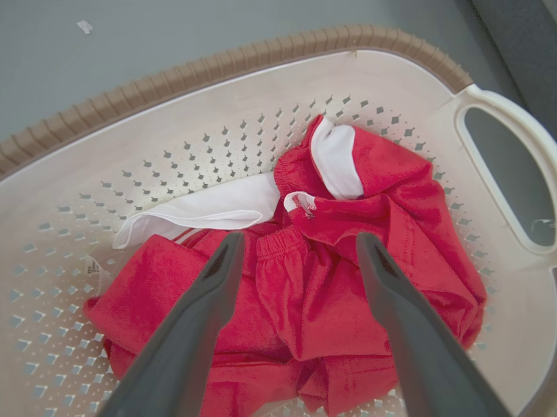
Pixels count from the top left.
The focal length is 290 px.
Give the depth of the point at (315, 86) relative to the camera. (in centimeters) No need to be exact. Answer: Around 16 cm
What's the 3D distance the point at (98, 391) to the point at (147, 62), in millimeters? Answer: Around 270 mm
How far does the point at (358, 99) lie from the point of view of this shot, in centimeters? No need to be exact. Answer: Around 18 cm
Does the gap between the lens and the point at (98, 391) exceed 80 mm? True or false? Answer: True
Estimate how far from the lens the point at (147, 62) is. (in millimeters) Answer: Around 276 mm
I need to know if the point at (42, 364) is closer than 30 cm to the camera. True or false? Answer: True
